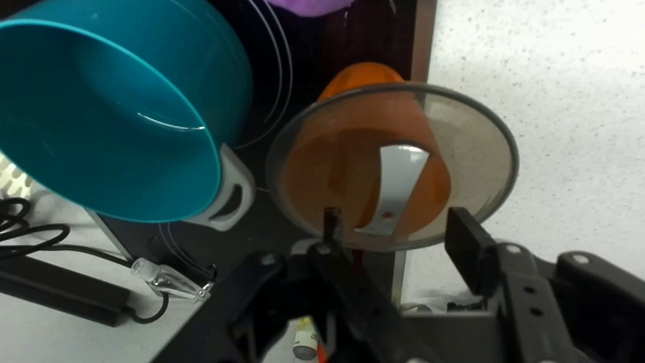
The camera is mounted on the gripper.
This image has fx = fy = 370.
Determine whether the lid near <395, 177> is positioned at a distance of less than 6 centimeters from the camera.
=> no
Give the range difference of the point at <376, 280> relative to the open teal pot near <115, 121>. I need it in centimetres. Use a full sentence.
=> Subtracting the depth of the open teal pot near <115, 121> from that of the point at <376, 280> gives 14.7 centimeters.
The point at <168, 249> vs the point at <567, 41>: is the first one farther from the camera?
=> yes
